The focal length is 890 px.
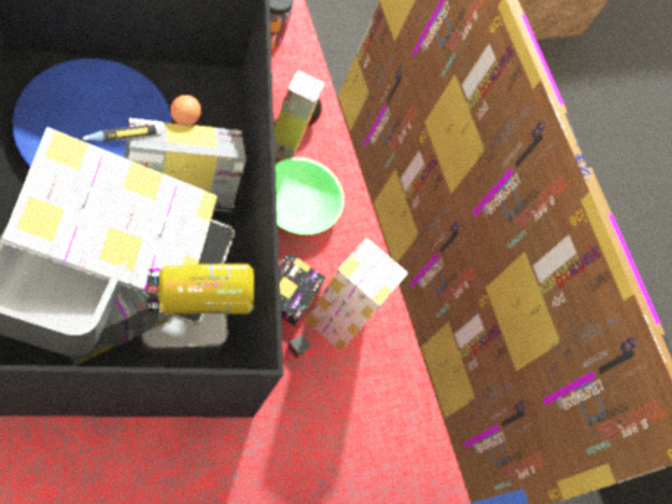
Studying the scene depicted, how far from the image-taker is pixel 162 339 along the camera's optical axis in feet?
4.152

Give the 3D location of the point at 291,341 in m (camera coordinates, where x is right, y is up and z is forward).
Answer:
(-0.066, -0.130, 1.296)

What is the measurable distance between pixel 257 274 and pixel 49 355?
310 mm

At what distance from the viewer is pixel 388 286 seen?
1.168 meters

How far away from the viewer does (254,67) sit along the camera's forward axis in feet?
4.476

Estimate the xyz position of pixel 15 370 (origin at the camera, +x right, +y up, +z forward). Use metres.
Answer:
(-0.363, -0.134, 0.988)

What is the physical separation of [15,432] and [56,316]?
0.185m

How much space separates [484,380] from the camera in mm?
1793

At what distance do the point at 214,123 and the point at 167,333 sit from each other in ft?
1.212

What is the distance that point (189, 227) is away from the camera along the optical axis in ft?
3.907

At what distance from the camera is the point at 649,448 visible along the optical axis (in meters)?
1.342

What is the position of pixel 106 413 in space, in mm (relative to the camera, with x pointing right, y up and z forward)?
(-311, -218, 1191)

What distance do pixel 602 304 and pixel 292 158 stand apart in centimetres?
52.9

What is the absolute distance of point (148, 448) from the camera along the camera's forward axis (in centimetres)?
120.6

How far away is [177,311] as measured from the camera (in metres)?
1.098

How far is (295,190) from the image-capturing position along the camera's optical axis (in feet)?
4.657
